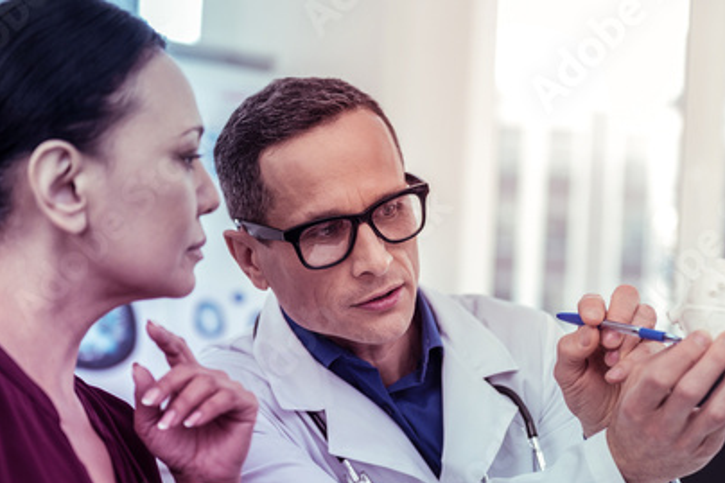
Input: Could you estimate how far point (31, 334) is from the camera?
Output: 947 millimeters
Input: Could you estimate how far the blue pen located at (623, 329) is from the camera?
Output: 1107 millimeters
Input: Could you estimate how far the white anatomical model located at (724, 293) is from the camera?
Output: 1070 millimeters
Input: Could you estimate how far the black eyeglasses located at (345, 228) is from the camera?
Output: 1248 millimeters
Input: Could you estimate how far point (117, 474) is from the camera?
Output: 999 millimeters
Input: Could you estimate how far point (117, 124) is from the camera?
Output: 947 millimeters
